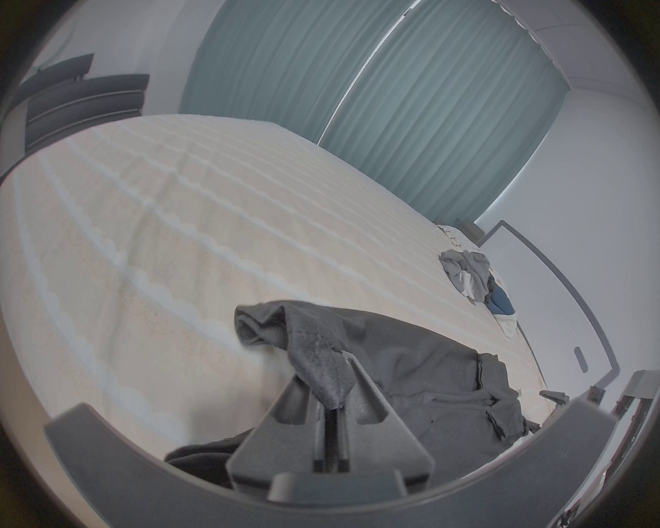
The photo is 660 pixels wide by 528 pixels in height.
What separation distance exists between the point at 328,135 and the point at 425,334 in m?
1.603

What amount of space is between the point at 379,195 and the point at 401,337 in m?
0.774

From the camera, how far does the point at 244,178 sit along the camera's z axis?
0.288 m

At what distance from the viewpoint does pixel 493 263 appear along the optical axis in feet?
3.640

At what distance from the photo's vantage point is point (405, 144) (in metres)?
1.238

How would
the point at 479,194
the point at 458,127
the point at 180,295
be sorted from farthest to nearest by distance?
the point at 479,194 → the point at 458,127 → the point at 180,295

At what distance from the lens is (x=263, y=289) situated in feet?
0.543

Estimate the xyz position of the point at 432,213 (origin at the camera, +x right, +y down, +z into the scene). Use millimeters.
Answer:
(1009, -496, 1560)

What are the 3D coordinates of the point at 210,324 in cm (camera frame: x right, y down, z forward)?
(-9.1, 4.6, 11.8)

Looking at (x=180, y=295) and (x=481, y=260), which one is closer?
(x=180, y=295)

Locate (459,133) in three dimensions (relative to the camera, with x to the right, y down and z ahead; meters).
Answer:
(1.093, -1.093, 1.072)

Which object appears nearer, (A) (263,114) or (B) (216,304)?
(B) (216,304)

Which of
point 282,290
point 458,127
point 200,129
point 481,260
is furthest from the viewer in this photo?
point 458,127

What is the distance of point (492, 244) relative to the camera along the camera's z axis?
117.9cm

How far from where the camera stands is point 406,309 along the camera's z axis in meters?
0.269

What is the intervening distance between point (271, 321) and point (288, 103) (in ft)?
5.754

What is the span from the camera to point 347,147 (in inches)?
52.79

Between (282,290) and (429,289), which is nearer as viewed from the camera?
(282,290)

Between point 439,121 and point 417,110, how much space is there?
206 mm

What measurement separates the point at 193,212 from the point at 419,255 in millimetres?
535

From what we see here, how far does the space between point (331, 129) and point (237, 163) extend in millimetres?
1327

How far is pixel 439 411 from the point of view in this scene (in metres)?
0.142

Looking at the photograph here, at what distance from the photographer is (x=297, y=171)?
0.450 m
